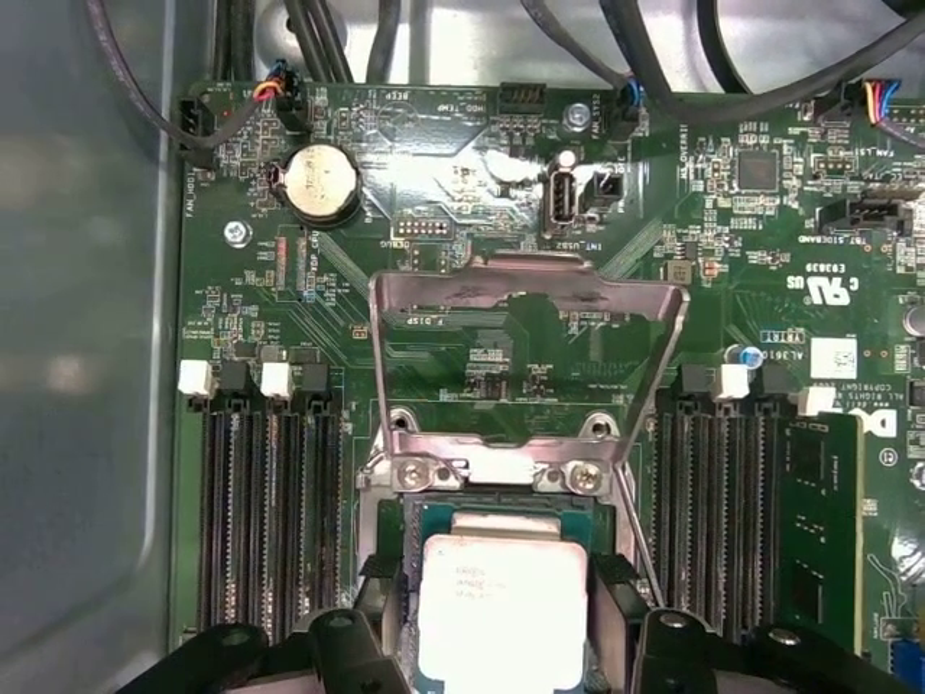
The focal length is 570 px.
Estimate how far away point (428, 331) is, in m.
0.16
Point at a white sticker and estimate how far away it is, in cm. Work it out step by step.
Position in the image: (833, 354)
Endpoints: (811, 359), (856, 359)
Size in pixels = 856 − 811 = 45 px
Actual size ≈ 1.3 cm
Distance from the camera = focal length × actual size / size in pixels = 570 × 1.3 / 45 = 16.5 cm
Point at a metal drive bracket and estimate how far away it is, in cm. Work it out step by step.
Position in the image: (567, 278)
Endpoints: (375, 367), (665, 367)
Size in pixels = 665 − 375 = 290 px
Actual size ≈ 8.2 cm
Distance from the camera = focal length × actual size / size in pixels = 570 × 8.2 / 290 = 16.1 cm
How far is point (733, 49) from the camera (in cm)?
17.9
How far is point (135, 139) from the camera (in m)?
0.14
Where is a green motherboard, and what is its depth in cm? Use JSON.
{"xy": [785, 217], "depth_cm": 16.4}
